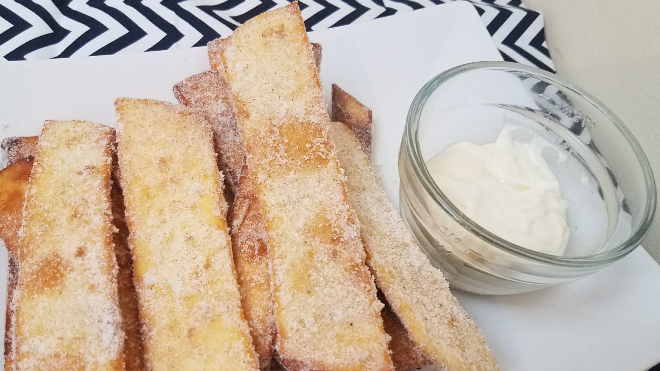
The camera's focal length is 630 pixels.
Q: For the log: distance between the sugar coated pastry strip located at (301, 200) and the glass bowl located at (567, 151)? In centimetres, please. Roughly is fine. Just the number.
A: 13
Q: Taking 10 cm as the threshold, is the sugar coated pastry strip located at (301, 200) beyond it from the camera?
A: Yes
Q: whats closer to the camera the glass bowl located at (567, 151) or the bowl rim located at (484, 232)
A: bowl rim
Q: depth from camera for the white cream dip located at (506, 190)
In centimetres, please. Roughly is fine. Just the number.
A: 22
